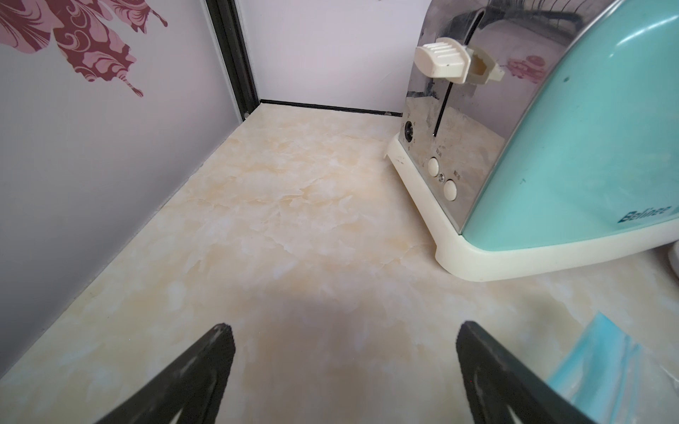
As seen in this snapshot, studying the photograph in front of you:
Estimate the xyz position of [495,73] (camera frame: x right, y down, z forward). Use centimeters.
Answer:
(9.0, -7.2, 13.8)

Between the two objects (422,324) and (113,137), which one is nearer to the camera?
(422,324)

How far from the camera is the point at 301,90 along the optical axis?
0.453 m

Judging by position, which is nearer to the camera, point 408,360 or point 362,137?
point 408,360

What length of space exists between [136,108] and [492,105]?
35.7cm

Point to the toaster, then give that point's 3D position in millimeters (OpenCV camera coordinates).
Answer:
(587, 146), at (123, -27, 118)

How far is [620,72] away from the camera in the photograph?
0.320ft

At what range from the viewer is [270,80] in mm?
453

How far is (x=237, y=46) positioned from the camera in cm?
40.4

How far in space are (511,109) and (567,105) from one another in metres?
0.023

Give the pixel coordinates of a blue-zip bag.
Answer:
[607, 367]

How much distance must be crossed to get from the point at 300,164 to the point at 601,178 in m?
0.268

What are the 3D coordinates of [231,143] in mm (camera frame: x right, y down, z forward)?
(-160, -84, 347)

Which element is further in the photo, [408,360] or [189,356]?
[408,360]

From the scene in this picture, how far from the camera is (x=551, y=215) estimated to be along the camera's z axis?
0.505ft

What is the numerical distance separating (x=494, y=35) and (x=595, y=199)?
11.3 centimetres

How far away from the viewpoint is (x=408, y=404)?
146 millimetres

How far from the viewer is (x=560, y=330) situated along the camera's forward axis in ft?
0.566

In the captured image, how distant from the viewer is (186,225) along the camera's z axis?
242 millimetres
